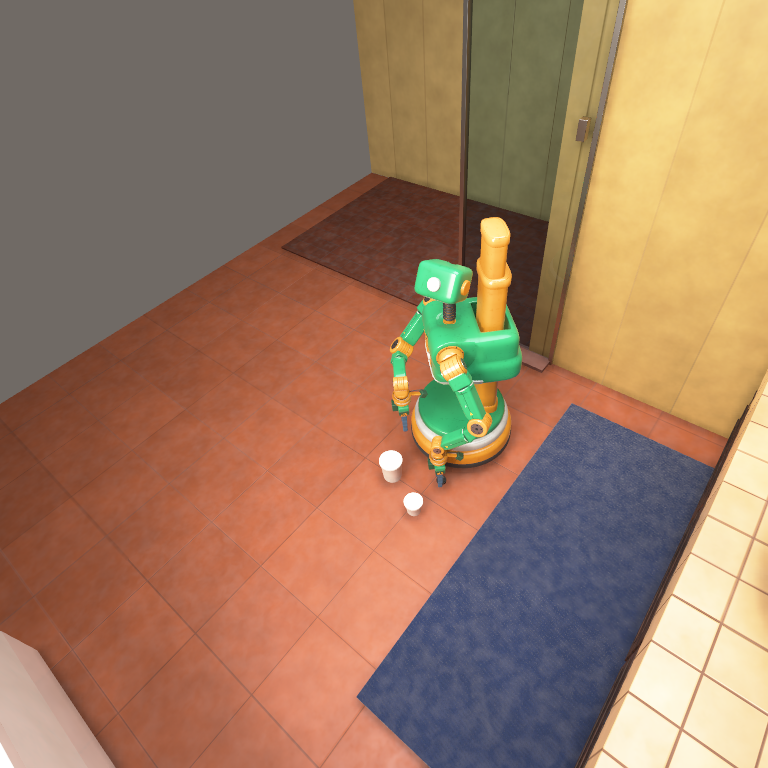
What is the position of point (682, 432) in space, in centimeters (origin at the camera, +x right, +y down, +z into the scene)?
(124.8, 20.3, 216.2)

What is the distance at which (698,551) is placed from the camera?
2.940 ft

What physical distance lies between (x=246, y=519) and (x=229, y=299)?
151.5 cm

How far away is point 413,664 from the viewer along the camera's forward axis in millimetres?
1625

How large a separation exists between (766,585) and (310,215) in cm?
344.3

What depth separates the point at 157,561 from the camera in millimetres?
1972

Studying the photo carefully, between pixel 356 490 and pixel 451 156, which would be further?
pixel 451 156

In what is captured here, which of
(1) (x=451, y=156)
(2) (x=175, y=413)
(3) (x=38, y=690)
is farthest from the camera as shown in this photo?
(1) (x=451, y=156)

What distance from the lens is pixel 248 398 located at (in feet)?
8.259

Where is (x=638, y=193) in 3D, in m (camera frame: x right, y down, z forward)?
(0.864, -0.647, 1.755)

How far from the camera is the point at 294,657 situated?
1695 mm

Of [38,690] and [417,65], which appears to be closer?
[38,690]

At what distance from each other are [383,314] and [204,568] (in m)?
1.573

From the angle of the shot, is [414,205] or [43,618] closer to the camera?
[43,618]

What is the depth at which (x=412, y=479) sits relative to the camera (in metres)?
2.121

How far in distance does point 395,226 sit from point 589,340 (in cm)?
168.9

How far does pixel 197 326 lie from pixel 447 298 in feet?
6.072

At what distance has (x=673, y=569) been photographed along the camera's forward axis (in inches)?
61.05

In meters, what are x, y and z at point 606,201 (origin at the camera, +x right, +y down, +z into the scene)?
(0.793, -0.651, 1.843)

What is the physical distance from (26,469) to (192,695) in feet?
4.470

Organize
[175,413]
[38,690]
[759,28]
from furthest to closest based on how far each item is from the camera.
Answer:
[175,413]
[38,690]
[759,28]

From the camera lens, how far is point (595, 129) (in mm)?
1704

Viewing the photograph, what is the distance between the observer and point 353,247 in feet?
10.927
